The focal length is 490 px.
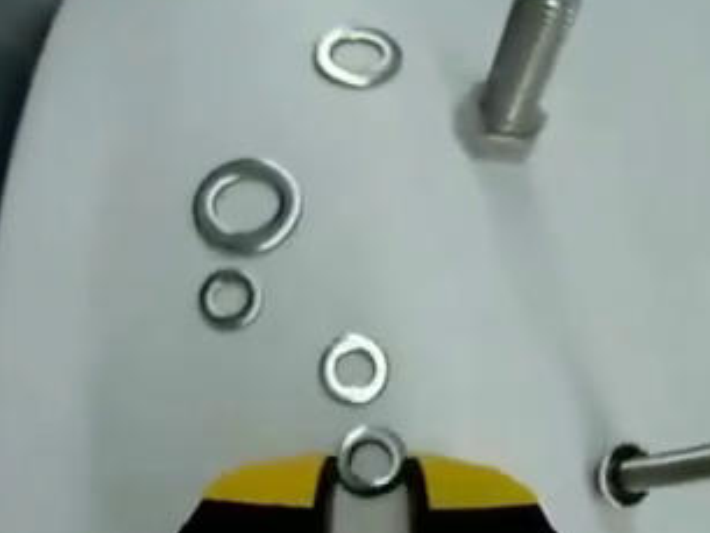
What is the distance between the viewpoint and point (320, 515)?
0.274 ft

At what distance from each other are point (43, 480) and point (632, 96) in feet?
0.891

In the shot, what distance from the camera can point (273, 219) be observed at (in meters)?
0.156

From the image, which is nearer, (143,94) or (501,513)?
(501,513)

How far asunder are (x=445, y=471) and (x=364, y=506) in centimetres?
3.5

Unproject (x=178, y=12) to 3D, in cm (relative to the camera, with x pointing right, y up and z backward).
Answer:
(-8.6, 12.2, -20.5)

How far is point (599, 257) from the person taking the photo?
15.4cm

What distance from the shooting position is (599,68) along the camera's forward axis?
0.644 ft

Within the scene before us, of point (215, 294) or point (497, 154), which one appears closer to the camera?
point (215, 294)

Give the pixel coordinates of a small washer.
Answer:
[371, 462]

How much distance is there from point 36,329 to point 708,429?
226mm

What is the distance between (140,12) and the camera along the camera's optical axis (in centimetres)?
20.6

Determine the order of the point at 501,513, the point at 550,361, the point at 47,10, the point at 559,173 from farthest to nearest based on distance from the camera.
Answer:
the point at 47,10, the point at 559,173, the point at 550,361, the point at 501,513

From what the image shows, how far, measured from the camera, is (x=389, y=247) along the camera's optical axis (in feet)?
0.504

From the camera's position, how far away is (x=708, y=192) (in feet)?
0.556

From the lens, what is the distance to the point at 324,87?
7.19 inches

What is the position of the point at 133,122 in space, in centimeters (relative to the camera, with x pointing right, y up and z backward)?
(-8.7, 5.6, -17.5)
